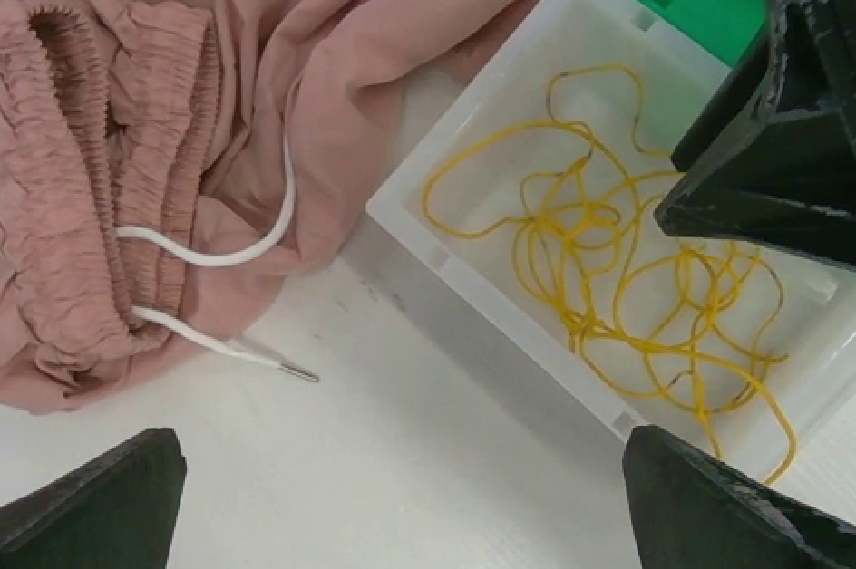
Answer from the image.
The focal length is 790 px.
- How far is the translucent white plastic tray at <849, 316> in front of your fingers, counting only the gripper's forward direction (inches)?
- 4.8 inches more.
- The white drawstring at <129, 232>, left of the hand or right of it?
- Left, that's it.
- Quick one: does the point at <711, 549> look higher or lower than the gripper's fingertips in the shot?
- In the shot, the point at <711, 549> appears lower than the gripper's fingertips.
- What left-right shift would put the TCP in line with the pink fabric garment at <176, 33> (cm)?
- I'd say 9.9 centimeters left.
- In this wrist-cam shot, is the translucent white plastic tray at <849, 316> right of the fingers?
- yes
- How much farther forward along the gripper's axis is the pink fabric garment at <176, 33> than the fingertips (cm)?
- 24.1 centimeters forward.
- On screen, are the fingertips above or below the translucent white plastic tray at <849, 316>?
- The fingertips appear below the translucent white plastic tray at <849, 316> in the picture.
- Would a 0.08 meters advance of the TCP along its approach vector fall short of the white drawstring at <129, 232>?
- yes
